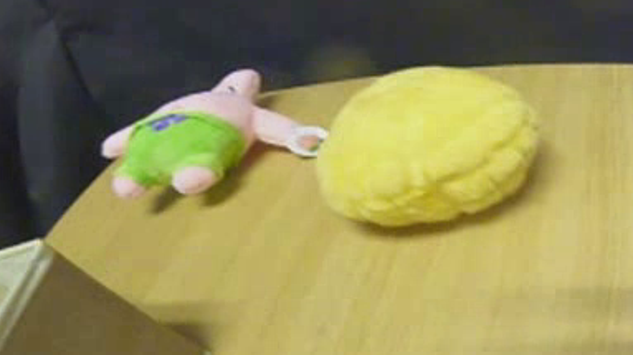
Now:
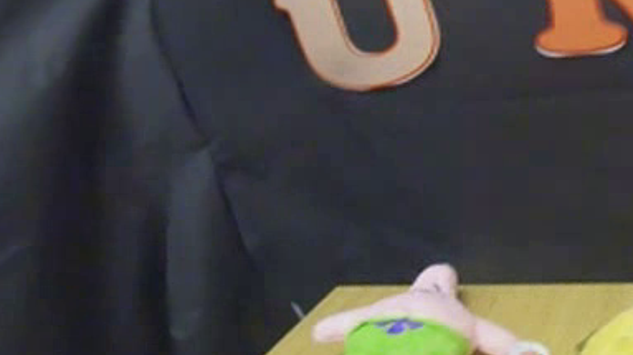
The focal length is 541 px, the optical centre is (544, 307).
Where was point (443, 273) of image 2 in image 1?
[244, 77]
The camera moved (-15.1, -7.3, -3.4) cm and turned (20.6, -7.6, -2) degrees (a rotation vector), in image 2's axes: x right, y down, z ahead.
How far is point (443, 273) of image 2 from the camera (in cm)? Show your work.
Same point in image 1: (244, 77)
Lens distortion: too large to triangulate
Depth ≈ 67.7 cm
